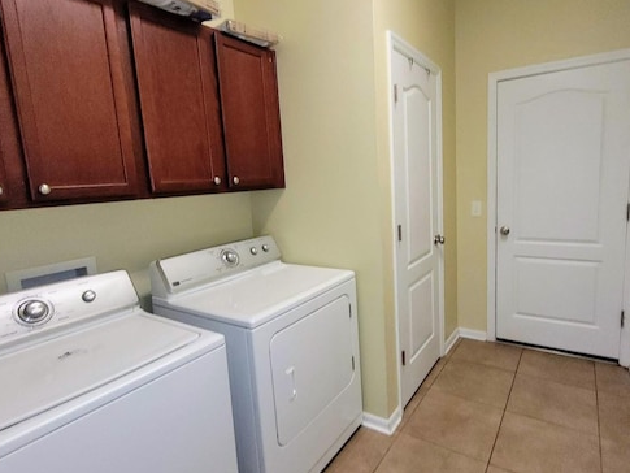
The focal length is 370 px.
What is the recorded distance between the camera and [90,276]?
138cm

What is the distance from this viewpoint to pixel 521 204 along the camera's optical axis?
107 inches

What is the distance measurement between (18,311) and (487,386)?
8.25ft

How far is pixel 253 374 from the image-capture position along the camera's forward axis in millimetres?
1345

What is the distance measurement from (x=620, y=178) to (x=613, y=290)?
74cm

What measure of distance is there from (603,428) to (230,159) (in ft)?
7.73

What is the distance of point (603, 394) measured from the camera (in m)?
2.28

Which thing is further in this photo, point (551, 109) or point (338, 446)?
point (551, 109)

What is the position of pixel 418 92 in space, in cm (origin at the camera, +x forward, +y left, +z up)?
(224, -63, 87)

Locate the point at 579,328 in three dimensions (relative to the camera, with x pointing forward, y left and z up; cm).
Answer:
(269, -187, -65)

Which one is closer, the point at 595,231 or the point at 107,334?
the point at 107,334

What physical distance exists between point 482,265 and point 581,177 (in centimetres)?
89

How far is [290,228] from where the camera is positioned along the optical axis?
216 centimetres

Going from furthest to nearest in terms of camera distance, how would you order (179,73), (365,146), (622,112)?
1. (622,112)
2. (365,146)
3. (179,73)

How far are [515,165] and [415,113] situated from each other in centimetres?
101

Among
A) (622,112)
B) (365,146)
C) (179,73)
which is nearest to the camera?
(179,73)

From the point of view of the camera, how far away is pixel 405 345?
7.15 feet

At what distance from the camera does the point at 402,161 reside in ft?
6.71

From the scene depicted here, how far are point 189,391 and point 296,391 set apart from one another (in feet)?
1.80

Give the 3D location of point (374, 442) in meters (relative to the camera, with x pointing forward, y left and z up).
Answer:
(1.95, -0.31, -1.07)

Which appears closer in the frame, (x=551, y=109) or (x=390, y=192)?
(x=390, y=192)

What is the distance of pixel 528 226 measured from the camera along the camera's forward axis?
274 cm

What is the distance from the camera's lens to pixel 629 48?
7.55 feet
